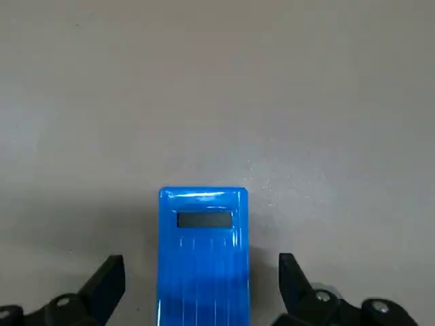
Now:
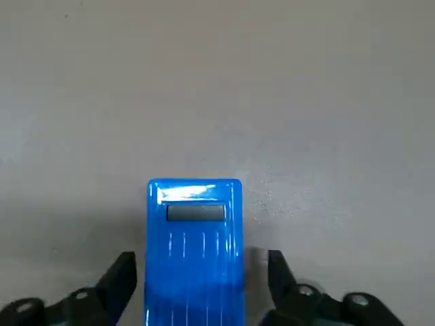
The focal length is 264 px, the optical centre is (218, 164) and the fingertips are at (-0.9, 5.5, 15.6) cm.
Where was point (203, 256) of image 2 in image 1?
[212, 260]
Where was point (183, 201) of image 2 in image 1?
[193, 208]
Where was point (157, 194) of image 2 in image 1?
[168, 202]
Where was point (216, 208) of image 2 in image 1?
[224, 215]
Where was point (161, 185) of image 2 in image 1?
[172, 193]
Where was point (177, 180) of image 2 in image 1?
[186, 188]
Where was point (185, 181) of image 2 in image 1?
[194, 189]
